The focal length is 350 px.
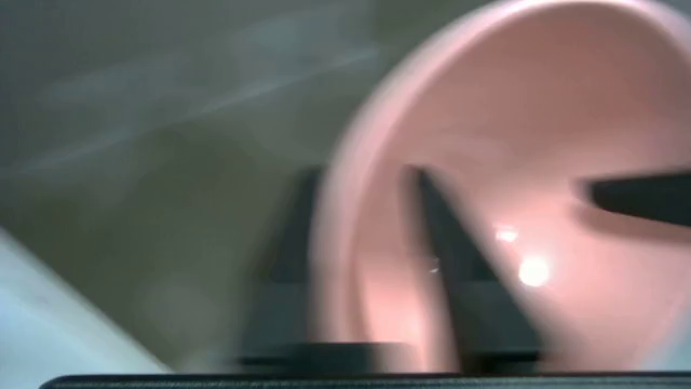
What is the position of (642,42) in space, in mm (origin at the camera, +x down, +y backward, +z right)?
(-52, -116, 97)

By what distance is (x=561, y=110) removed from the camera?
14.5cm

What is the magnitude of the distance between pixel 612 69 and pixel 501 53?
44mm

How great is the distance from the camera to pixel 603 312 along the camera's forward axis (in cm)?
15.4

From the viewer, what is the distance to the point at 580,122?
0.149 meters

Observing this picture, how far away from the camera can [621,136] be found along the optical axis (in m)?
0.147

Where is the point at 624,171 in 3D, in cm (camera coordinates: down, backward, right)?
(-1.2, -15.1, 11.9)

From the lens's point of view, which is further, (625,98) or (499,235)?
(499,235)

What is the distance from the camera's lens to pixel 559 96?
14.0cm

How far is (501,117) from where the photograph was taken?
0.146 m

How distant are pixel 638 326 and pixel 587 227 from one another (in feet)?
0.145

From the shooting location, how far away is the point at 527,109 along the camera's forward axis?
5.69 inches

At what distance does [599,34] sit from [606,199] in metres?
0.072

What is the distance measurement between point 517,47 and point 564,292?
113 mm

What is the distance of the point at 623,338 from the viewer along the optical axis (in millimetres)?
146

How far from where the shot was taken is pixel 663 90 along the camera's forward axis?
0.427ft

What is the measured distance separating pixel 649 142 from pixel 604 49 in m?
0.050

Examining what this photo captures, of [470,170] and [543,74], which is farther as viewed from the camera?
[470,170]

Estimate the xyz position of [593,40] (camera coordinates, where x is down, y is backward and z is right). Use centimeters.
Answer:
(-5.2, -11.6, 8.1)

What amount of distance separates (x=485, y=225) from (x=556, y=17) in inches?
3.71

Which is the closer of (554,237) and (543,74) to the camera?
(543,74)
